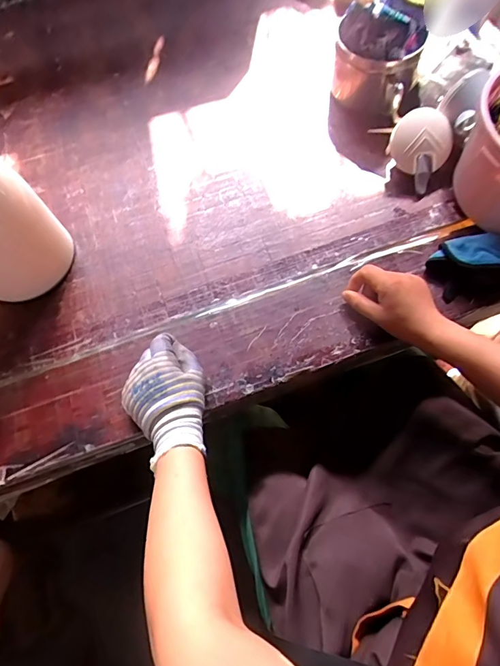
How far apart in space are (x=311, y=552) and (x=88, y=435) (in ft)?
0.99

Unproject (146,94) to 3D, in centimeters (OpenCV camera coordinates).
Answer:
(-17.9, -41.0, 71.6)

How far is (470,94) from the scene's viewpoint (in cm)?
54.4

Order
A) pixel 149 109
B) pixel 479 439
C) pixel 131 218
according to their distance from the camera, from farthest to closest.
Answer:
pixel 149 109, pixel 131 218, pixel 479 439

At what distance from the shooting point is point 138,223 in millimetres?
612

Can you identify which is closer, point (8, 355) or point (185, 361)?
point (185, 361)

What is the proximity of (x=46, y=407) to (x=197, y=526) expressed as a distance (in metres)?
0.27

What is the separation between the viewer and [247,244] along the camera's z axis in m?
0.59

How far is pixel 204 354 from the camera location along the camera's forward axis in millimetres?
529

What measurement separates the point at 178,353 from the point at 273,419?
18.7 cm

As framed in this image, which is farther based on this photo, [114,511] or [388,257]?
[114,511]

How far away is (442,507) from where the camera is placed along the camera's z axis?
0.51 meters

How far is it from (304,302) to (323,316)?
3.2cm

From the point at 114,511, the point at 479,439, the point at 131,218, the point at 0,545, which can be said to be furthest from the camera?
the point at 114,511

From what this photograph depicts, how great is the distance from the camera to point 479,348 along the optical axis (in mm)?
461

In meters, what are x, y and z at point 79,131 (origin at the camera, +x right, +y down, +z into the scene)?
(-0.289, -0.342, 0.703)

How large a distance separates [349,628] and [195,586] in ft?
0.86

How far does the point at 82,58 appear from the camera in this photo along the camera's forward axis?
75.4cm

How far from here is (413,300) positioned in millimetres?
482

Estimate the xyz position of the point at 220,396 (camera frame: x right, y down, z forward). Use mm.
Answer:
(-36, 78, 507)

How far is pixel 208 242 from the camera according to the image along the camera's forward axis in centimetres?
59.5

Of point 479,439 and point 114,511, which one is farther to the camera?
point 114,511

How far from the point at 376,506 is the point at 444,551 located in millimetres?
252
